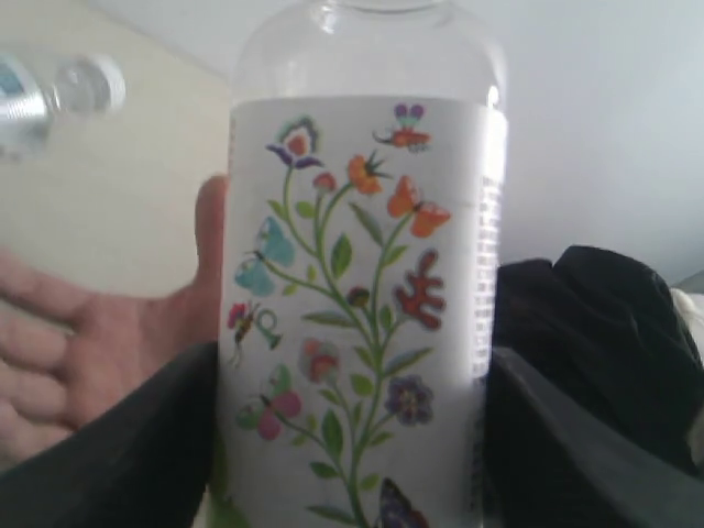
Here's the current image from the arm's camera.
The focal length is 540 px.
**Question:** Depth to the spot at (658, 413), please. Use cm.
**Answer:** Approximately 41 cm

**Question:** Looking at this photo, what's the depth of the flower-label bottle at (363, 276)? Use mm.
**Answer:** Approximately 92 mm

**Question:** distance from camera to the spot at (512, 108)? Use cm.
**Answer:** Approximately 68 cm

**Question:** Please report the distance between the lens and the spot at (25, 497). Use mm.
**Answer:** Approximately 62 mm

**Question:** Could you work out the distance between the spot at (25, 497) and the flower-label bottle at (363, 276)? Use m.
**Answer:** Approximately 0.05 m

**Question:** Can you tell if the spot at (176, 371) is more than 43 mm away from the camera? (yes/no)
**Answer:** Yes

